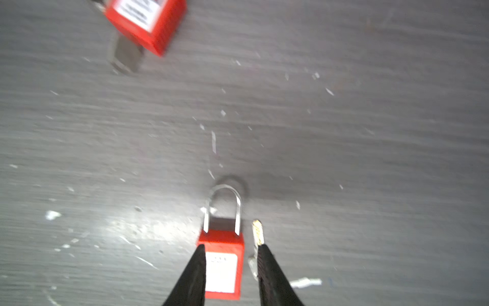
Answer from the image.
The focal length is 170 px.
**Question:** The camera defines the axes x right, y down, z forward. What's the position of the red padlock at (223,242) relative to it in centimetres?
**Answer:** -0.8, 6.6, 13.7

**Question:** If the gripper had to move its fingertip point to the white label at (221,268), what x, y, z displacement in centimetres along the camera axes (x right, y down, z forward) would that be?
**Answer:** -0.8, 3.5, 4.4

